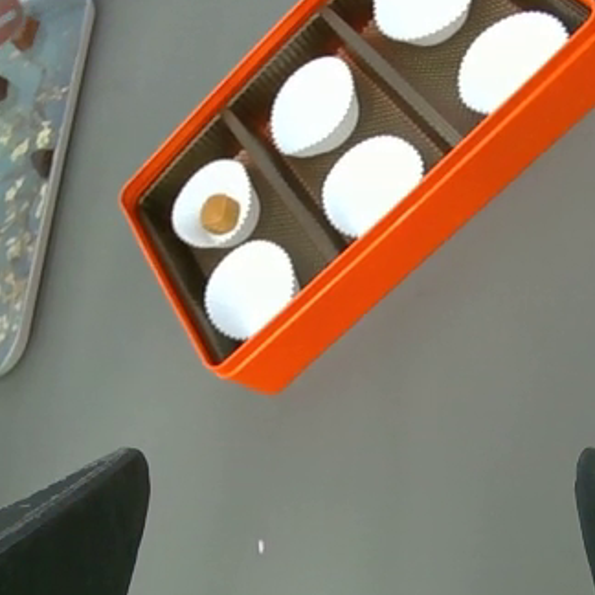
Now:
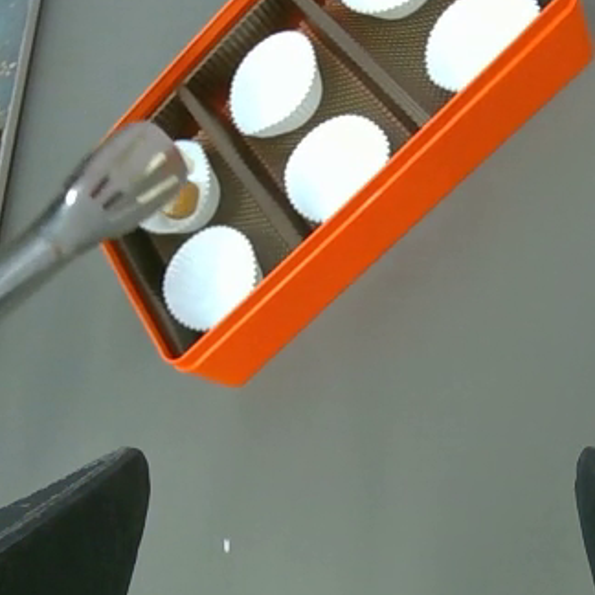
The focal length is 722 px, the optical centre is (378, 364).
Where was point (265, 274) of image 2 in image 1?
[302, 286]
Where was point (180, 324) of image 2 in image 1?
[221, 333]
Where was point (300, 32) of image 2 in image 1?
[338, 57]
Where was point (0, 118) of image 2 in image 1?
[52, 139]
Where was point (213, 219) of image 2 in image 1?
[254, 234]
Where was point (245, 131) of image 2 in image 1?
[285, 151]
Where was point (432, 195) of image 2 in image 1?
[463, 212]
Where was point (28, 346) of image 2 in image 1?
[74, 354]
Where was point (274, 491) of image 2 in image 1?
[308, 494]
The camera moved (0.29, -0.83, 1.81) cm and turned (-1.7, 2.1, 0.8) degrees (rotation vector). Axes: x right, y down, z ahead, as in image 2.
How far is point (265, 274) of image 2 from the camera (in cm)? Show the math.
In image 1: (302, 286)
Lens distortion: small
Corrected for the turn = (302, 286) rotated by (1.7, -2.1, -0.8) degrees = (274, 265)
Shift in x = 274 - 265 = 9 px, too small to triangulate
Estimated depth ≈ 46.9 cm
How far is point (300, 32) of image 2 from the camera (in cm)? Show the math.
In image 1: (338, 57)
Lens distortion: small
Corrected for the turn = (338, 57) rotated by (1.7, -2.1, -0.8) degrees = (306, 31)
Shift in x = 306 - 300 = 6 px, too small to triangulate
Estimated depth ≈ 50.6 cm
